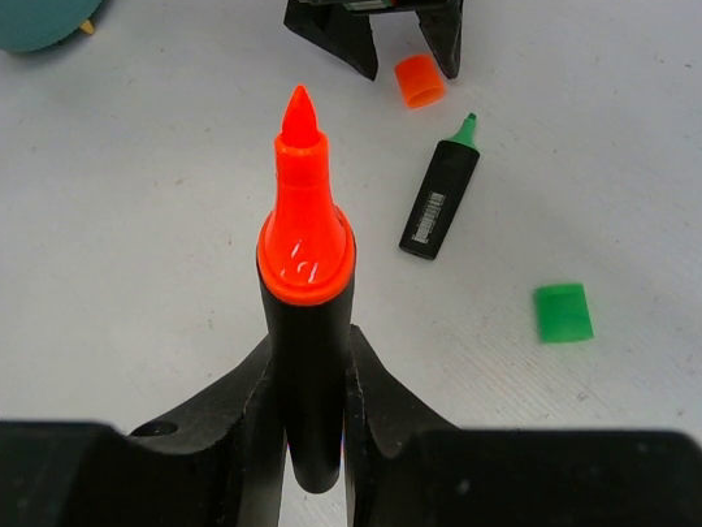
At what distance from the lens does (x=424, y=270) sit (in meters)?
0.31

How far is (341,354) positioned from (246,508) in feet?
0.12

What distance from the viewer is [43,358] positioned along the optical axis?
1.137ft

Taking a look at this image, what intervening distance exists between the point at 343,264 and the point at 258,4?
1.296 ft

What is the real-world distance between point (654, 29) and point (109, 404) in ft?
1.41

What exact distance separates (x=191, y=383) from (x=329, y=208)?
273mm

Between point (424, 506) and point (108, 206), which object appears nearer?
point (424, 506)

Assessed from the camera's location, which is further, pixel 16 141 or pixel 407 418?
pixel 16 141

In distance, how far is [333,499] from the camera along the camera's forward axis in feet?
0.92

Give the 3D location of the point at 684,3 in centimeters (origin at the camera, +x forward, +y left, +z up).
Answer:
(33.6, -21.5, 16.8)

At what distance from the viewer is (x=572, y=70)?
0.34 meters

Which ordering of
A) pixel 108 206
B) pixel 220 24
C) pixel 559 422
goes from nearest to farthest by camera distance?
pixel 559 422
pixel 108 206
pixel 220 24

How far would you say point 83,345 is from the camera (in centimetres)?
34.4

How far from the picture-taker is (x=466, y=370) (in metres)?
0.29

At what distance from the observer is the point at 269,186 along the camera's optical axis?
354 millimetres

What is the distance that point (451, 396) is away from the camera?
0.940 feet

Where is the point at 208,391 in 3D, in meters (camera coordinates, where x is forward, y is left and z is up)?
(0.094, 0.027, -0.024)

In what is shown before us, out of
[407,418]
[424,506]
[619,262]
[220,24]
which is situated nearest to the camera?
[424,506]

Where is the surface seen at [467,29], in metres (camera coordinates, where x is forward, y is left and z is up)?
(0.363, -0.082, 0.164)

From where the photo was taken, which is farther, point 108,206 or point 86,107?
point 86,107

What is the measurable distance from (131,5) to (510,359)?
42.2cm

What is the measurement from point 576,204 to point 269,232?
0.896 feet

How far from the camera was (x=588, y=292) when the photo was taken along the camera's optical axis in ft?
0.95
